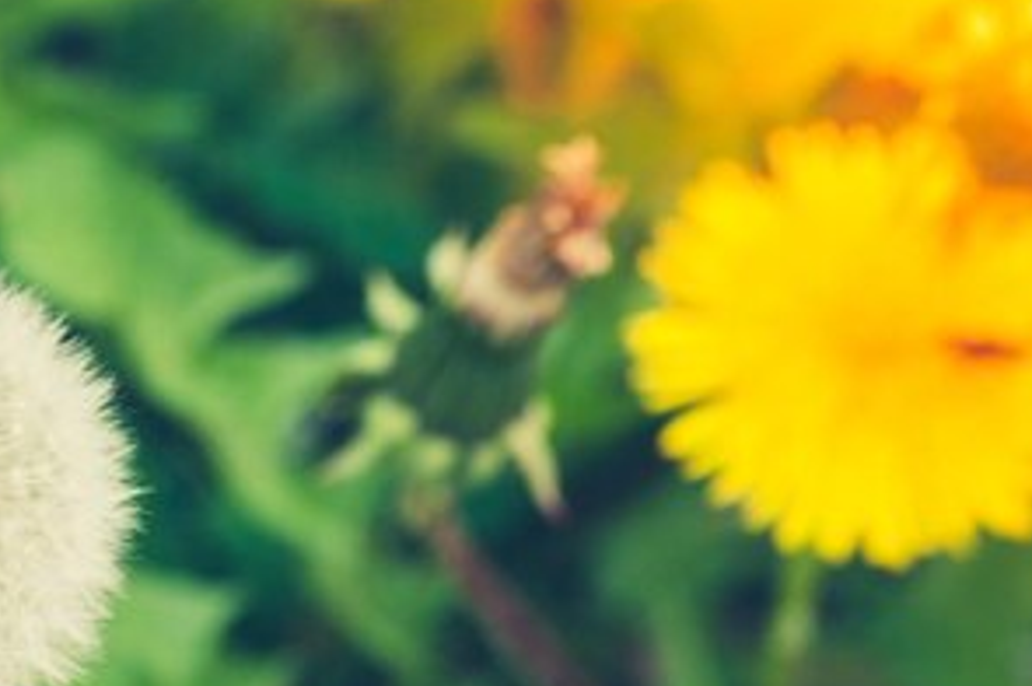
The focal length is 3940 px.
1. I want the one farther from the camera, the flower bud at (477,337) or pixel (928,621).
Pixel (928,621) is further away.
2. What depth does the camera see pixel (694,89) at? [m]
0.433 metres or so.
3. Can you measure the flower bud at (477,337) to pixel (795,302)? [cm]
About 3.0 centimetres.
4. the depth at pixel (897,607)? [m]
Close to 0.464 metres.
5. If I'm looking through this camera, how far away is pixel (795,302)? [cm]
Approximately 37.6 centimetres.
